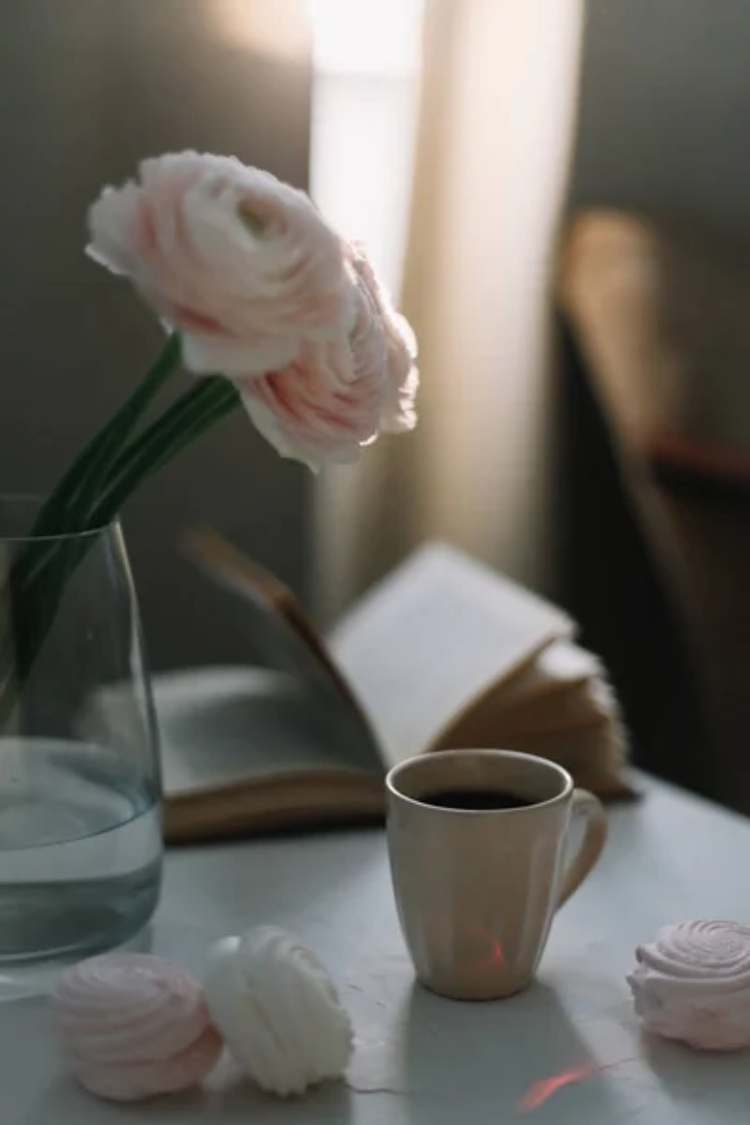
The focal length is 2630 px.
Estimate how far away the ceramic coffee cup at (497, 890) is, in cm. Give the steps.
Endpoints: (489, 749), (489, 1000)
True span: about 8.5 cm
Apparent span = 1000 - 749 = 251 px
Depth = focal length * true span / apparent span = 2630 * 8.5 / 251 = 89.1 cm
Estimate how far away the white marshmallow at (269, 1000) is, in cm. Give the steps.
Endpoints: (230, 936), (301, 1092)
True span: about 5.4 cm
Apparent span = sqrt((301 - 230)^2 + (1092 - 936)^2) = 171 px
Depth = focal length * true span / apparent span = 2630 * 5.4 / 171 = 83.1 cm
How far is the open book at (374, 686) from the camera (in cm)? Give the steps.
Endpoints: (155, 714), (607, 672)
True span: about 19.3 cm
Apparent span = sqrt((607 - 155)^2 + (714 - 672)^2) = 454 px
Depth = focal length * true span / apparent span = 2630 * 19.3 / 454 = 111.8 cm
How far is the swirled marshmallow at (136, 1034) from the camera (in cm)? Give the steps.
Endpoints: (57, 1031), (218, 1031)
True span: about 5.1 cm
Apparent span = 218 - 57 = 161 px
Depth = focal length * true span / apparent span = 2630 * 5.1 / 161 = 83.3 cm
